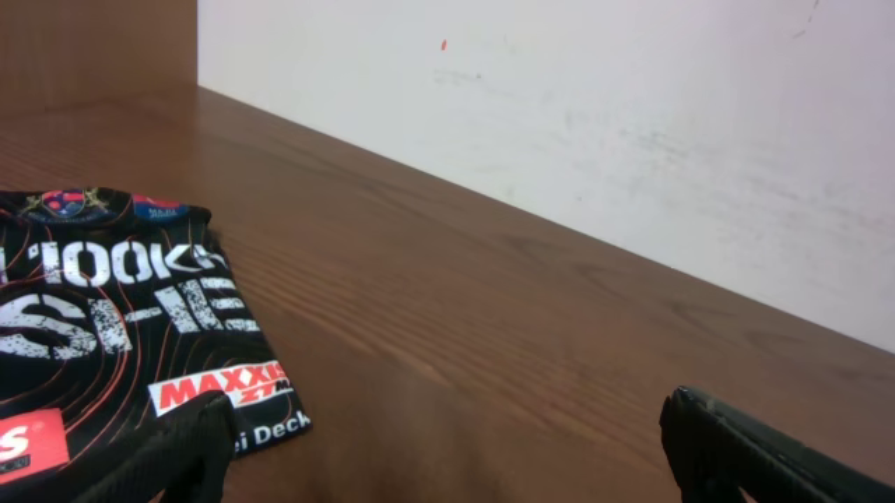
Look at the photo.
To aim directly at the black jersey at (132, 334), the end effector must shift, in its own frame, down.
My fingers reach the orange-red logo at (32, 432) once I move 7 inches left, 3 inches down and 3 inches forward.
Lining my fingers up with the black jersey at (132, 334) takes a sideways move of 7 inches left.
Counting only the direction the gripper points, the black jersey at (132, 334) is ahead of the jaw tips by 5 inches.
